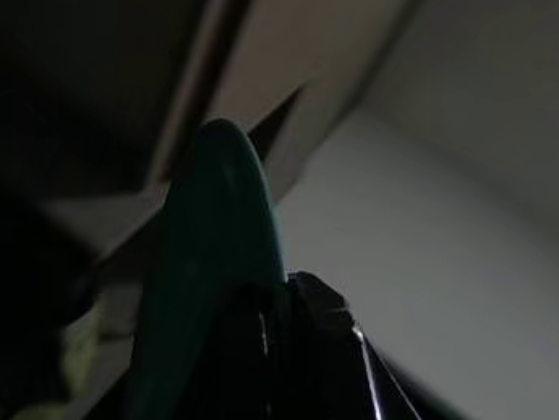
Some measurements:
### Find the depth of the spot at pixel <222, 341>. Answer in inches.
~3.4 inches

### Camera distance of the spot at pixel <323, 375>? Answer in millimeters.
~79 millimeters

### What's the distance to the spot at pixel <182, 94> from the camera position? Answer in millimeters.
~729 millimeters

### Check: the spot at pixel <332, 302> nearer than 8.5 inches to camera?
yes

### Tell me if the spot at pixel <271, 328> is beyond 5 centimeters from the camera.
yes

